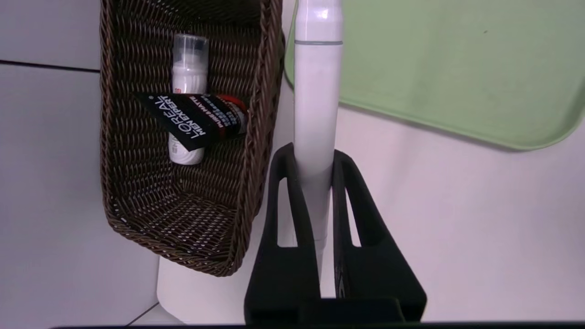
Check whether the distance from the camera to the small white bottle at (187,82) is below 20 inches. Yes
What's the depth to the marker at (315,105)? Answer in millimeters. Approximately 104 millimeters
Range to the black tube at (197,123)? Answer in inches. Approximately 10.2 inches
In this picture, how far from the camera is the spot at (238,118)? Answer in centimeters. Approximately 30.4 centimeters
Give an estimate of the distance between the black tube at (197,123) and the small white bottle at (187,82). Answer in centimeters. Approximately 10.4 centimeters
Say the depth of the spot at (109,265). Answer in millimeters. Approximately 407 millimeters
